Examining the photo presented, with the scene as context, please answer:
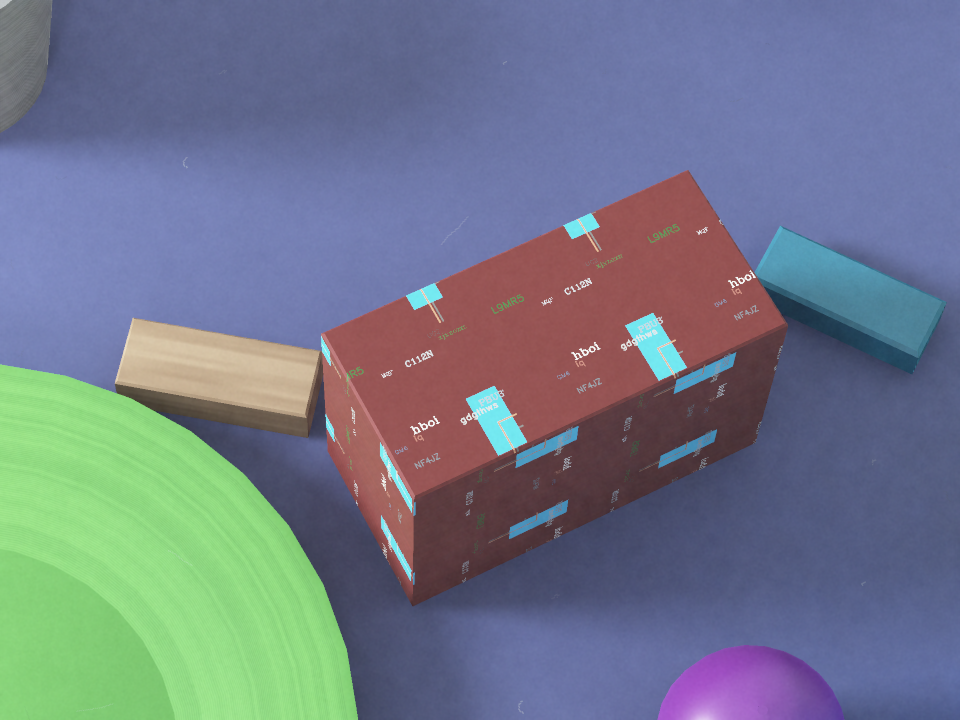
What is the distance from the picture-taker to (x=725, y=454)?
856mm

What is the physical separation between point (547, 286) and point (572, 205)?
114 millimetres

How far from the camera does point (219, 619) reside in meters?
0.817

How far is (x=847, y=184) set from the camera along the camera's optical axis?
2.974ft

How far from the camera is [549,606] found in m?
0.835

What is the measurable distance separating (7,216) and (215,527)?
142 mm

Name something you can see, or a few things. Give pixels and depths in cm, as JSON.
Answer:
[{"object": "box", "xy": [549, 384], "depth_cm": 77.6}]

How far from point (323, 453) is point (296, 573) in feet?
0.181

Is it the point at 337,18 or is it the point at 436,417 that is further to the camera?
the point at 337,18

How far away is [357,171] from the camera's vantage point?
90.4 cm

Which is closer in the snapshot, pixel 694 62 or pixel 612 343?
pixel 612 343

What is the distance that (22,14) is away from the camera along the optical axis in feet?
2.768

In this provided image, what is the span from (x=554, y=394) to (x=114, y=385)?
16.6 cm

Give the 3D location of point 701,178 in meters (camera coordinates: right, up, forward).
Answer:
(0.075, 0.061, 0.906)

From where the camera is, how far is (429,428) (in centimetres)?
76.9

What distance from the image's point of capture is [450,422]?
770mm

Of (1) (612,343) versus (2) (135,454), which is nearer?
(1) (612,343)

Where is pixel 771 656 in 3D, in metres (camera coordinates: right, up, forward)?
(0.085, -0.086, 0.777)
